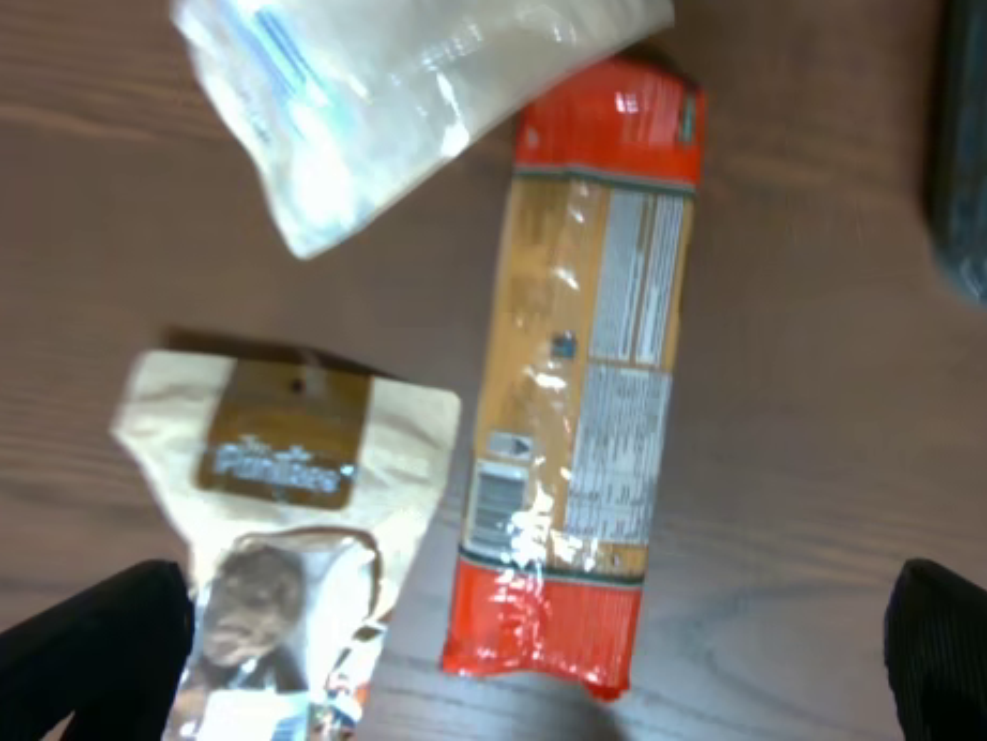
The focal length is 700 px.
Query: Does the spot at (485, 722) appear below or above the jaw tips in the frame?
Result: below
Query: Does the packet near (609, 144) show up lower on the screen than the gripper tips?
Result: no
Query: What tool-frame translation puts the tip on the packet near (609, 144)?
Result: 4.1 cm right, 2.1 cm up, 24.3 cm forward
